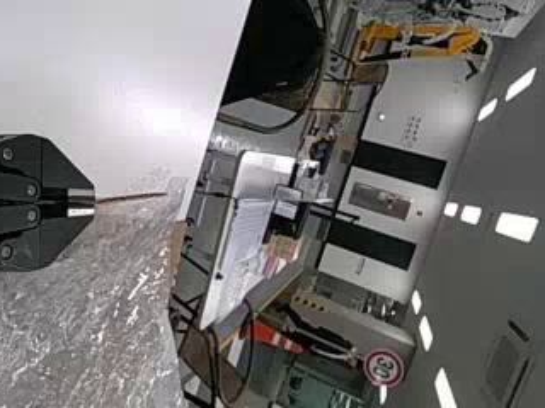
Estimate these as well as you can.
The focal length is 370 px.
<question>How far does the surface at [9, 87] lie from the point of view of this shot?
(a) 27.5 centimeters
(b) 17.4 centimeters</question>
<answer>(a)</answer>
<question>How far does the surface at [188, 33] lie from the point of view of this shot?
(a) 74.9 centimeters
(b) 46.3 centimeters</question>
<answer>(b)</answer>
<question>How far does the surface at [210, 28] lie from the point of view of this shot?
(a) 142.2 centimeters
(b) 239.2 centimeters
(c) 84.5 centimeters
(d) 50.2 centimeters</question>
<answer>(d)</answer>
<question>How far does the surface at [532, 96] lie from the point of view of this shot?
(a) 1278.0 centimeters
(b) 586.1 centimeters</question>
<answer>(b)</answer>
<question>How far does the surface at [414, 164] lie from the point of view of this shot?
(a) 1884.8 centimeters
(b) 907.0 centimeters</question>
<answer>(b)</answer>
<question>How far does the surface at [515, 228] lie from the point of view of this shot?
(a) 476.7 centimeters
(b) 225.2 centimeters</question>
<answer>(a)</answer>
